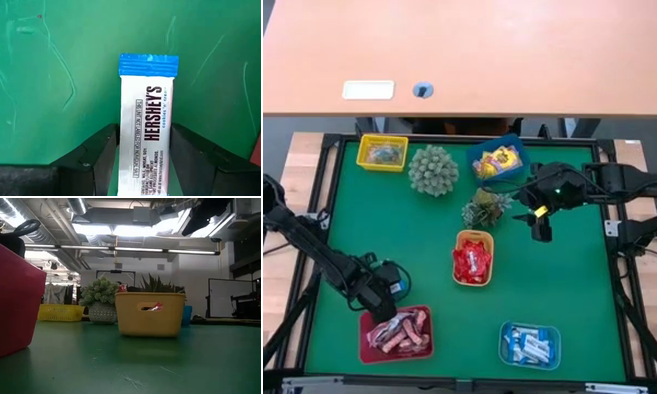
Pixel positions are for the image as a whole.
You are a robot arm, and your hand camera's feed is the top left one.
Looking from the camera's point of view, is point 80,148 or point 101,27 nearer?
point 80,148

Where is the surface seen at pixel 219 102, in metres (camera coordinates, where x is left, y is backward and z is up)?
(-0.051, -0.105, -0.002)

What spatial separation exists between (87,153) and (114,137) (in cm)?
2.8

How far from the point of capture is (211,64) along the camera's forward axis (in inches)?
4.07

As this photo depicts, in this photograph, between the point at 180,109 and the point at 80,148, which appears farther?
the point at 180,109

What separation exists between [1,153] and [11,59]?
5.8 centimetres

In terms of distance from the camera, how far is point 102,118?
0.103 m

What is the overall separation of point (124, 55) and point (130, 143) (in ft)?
0.151

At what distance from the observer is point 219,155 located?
6.5cm

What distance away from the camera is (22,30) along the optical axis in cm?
9.8

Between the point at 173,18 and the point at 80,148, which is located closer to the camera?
the point at 80,148

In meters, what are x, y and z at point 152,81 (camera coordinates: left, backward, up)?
(-0.011, -0.091, 0.008)

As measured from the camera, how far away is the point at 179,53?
102 millimetres

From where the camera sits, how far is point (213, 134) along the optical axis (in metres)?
0.107

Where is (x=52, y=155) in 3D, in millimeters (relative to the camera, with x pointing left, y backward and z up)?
(48, -104, -35)

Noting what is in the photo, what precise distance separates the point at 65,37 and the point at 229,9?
0.094 metres

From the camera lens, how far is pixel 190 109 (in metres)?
0.105

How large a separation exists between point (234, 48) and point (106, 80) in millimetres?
75

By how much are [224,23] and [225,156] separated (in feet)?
0.248

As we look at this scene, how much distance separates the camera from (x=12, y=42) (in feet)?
0.322

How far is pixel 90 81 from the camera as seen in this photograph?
4.00 inches
